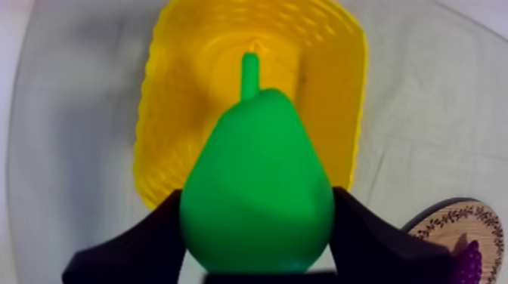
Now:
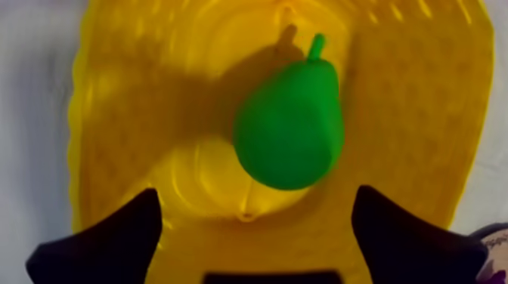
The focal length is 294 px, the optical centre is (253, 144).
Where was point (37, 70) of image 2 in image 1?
[101, 88]
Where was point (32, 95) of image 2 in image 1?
[96, 105]
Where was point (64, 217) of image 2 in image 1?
[112, 190]
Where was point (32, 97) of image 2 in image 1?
[96, 106]
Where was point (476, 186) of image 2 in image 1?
[427, 167]
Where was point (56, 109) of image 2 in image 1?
[113, 114]
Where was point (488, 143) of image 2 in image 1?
[432, 131]
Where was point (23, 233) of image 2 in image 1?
[76, 207]
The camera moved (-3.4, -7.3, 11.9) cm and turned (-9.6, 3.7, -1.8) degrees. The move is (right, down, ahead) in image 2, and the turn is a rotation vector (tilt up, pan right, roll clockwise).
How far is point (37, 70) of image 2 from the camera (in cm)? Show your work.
Same point in image 1: (101, 88)
Lens distortion: too large to triangulate
Depth ~ 19.6 cm
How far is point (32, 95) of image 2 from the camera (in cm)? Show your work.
Same point in image 1: (96, 105)
Lens distortion: too large to triangulate
Depth ~ 20.1 cm
